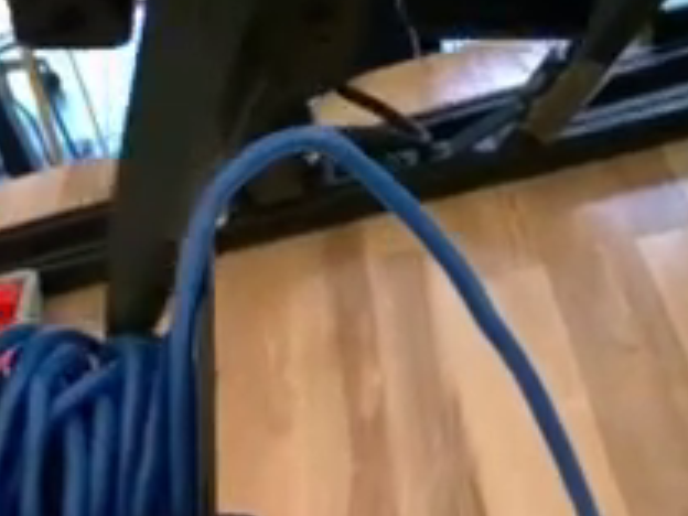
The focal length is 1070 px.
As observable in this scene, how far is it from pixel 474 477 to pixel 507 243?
0.547 ft

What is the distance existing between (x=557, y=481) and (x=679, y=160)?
0.231 m

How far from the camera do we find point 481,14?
20.8cm

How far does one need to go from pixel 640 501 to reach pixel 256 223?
298 millimetres

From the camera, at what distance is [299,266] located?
63.9 centimetres

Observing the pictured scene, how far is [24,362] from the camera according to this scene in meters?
0.122

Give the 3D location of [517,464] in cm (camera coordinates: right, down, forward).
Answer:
(7.1, 8.9, 47.6)

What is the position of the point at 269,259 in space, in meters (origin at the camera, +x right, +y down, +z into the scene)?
(-0.046, 0.001, 0.653)

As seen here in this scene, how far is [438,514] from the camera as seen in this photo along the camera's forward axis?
463 millimetres

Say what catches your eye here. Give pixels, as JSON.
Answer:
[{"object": "blue cord", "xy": [54, 504]}]

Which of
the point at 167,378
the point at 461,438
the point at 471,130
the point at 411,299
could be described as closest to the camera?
the point at 167,378

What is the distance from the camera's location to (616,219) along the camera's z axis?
0.598m

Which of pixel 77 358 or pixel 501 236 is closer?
pixel 77 358

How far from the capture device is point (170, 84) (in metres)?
0.157

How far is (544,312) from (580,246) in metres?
0.052

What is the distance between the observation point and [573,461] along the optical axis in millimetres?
439

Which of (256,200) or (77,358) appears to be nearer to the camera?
(77,358)

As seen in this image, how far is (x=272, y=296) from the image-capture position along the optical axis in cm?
62.0
